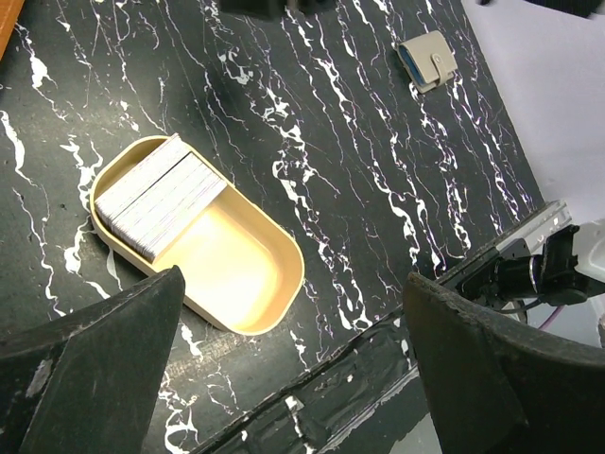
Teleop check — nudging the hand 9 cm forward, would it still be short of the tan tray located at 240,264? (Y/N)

Y

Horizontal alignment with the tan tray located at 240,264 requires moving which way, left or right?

left

